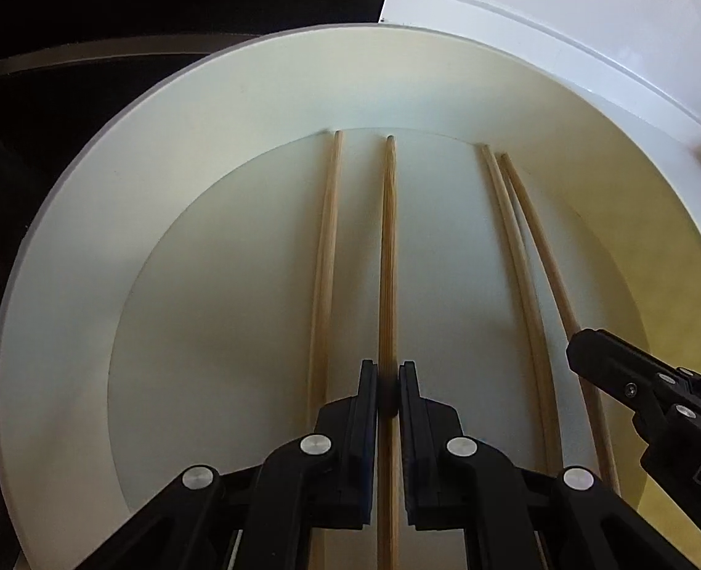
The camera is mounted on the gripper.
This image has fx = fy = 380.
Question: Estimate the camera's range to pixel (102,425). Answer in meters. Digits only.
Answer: 0.109

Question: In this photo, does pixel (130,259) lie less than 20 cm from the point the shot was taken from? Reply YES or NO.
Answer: YES

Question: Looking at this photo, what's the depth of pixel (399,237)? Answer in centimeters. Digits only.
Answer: 15.7

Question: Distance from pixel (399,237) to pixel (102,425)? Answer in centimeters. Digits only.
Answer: 14.0

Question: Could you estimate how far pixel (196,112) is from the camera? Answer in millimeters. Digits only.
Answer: 119

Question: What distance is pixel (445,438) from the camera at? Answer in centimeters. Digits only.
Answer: 8.2

